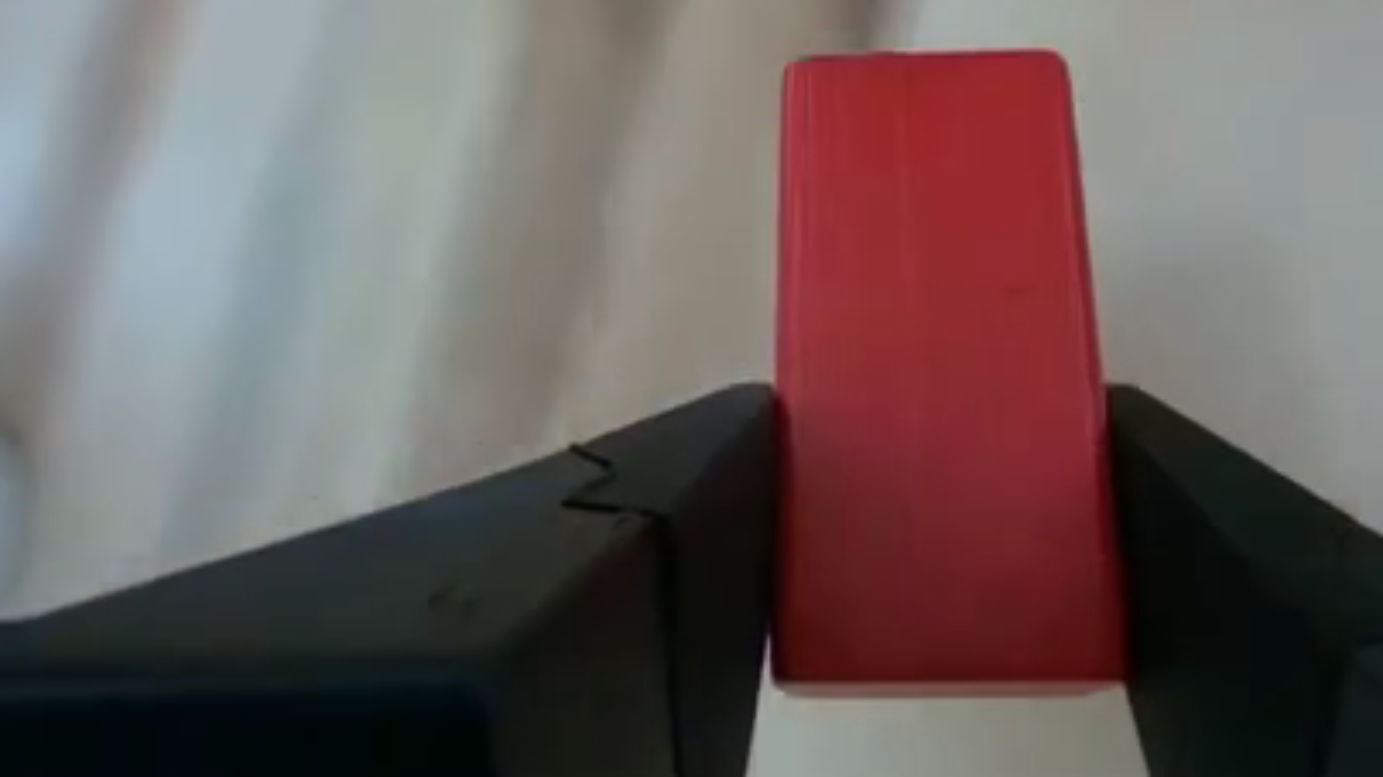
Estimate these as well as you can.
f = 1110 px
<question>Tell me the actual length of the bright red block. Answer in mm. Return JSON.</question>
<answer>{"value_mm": 58}</answer>
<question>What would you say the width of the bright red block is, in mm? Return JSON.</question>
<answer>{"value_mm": 28}</answer>
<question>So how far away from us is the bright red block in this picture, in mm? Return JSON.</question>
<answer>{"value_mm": 99}</answer>
